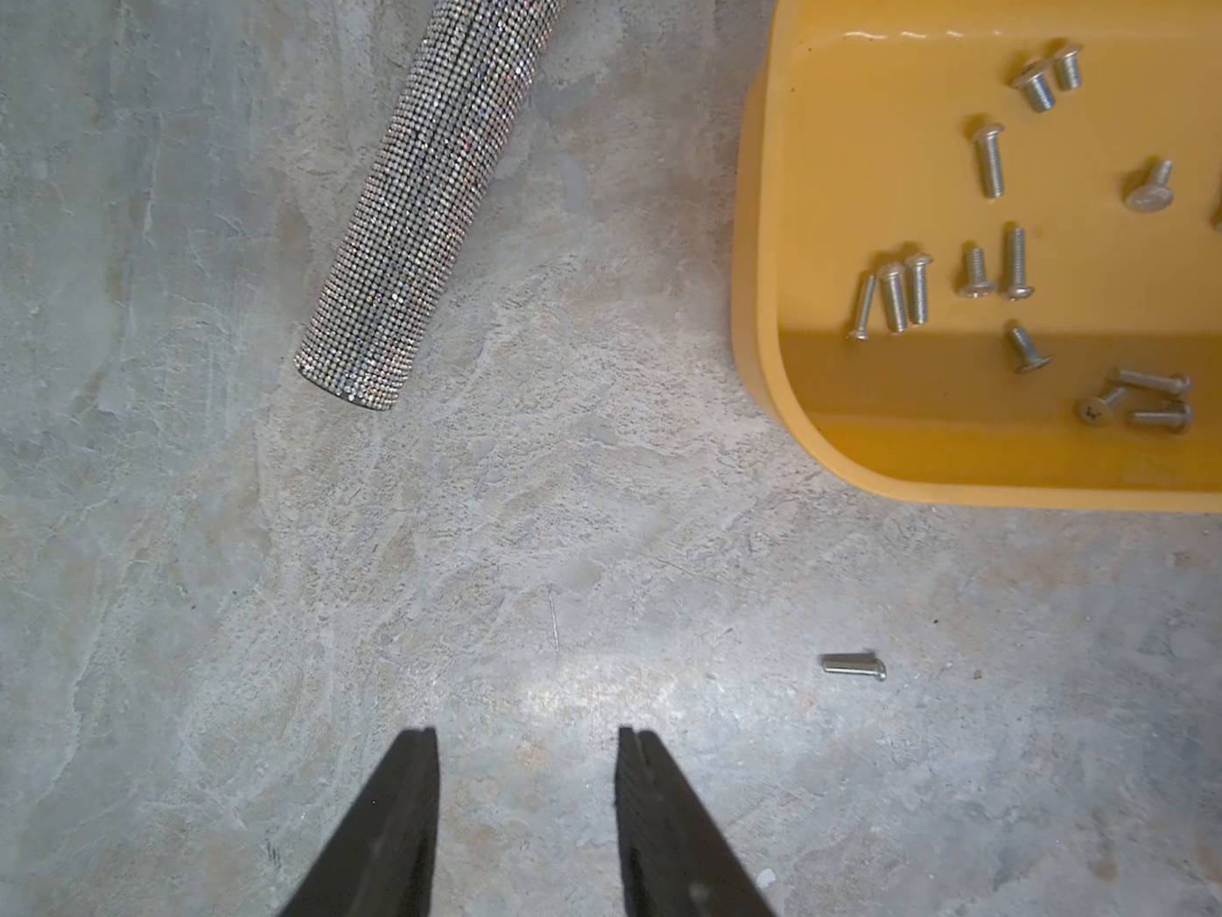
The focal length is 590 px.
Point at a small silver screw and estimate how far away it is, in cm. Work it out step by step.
Position in the image: (1017, 291)
Opposite edges: (1019, 227), (1019, 299)
Span in pixels = 299 - 227 = 72 px
Actual span ≈ 2.5 cm
Depth = focal length × actual span / span in pixels = 590 × 2.5 / 72 = 20.5 cm
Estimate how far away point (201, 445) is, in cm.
23.6
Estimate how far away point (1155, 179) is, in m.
0.208
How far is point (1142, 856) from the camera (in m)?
0.236
